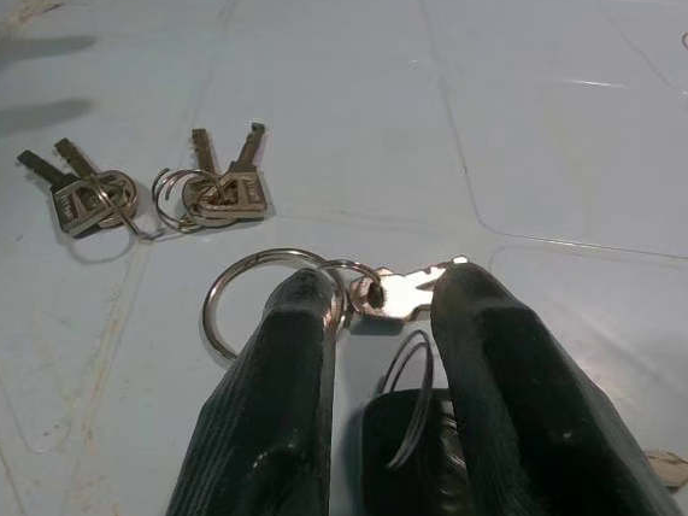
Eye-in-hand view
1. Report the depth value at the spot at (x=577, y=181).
0.185 m
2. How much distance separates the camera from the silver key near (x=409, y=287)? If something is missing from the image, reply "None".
0.142 m
